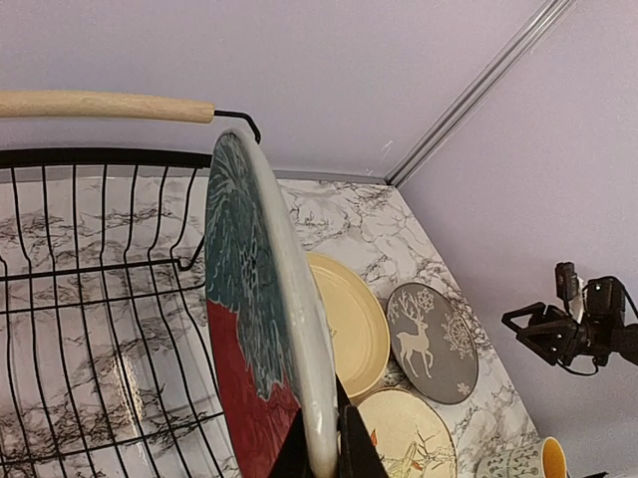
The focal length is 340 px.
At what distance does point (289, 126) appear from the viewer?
0.519 metres

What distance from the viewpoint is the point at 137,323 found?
0.301 meters

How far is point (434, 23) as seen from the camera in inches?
17.46

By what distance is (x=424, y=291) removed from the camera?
0.562 meters

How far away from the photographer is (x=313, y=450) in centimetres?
6.4

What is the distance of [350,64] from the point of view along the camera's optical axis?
1.504ft

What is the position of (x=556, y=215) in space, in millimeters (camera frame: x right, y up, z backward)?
(447, 59, -544)

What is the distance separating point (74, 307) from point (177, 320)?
0.373 ft

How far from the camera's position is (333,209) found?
59.0cm

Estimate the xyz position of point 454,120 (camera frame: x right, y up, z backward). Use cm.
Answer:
(28.3, 27.4, -66.8)

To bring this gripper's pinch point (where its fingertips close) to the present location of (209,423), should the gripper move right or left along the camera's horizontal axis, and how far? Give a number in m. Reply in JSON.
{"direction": "left", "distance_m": 0.113}

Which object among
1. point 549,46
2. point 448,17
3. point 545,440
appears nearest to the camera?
point 545,440

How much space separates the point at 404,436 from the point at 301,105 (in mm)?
495

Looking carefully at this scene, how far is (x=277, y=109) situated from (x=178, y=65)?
6.80 inches

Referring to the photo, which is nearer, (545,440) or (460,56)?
(545,440)

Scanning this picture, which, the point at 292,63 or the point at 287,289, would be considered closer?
the point at 287,289

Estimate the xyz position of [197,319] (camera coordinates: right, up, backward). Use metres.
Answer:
(-0.138, -0.079, -0.343)

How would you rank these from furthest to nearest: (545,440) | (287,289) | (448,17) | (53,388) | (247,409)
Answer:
(448,17)
(545,440)
(53,388)
(247,409)
(287,289)

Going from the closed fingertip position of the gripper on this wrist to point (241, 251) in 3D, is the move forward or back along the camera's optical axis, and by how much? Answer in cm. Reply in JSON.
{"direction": "forward", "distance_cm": 4.9}

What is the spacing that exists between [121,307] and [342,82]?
439mm

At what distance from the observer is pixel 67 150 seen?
0.631ft

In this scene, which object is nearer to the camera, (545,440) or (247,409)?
(247,409)

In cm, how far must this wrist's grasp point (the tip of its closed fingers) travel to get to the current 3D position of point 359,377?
32.3

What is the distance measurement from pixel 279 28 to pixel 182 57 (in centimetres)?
12.5

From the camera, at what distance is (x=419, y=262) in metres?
0.642

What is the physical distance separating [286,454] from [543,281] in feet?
2.212

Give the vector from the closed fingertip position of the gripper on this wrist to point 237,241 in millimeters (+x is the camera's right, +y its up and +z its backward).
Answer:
(-40, 55, -54)
